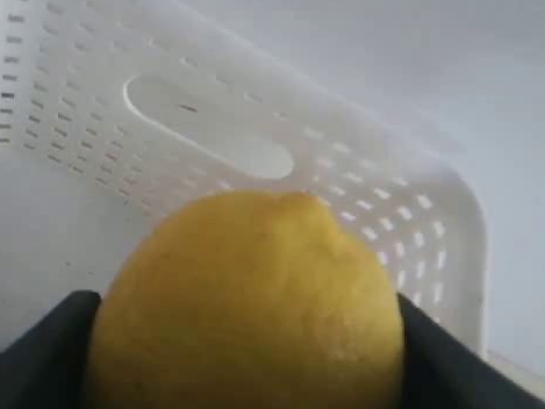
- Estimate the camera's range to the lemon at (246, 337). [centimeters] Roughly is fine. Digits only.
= 8
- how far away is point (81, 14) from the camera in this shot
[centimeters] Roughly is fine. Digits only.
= 14
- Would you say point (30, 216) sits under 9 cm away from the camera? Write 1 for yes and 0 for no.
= 0
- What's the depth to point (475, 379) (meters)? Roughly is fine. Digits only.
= 0.09
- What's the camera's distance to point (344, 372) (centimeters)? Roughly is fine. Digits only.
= 8
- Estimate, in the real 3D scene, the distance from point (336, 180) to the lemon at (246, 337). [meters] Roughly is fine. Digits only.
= 0.09
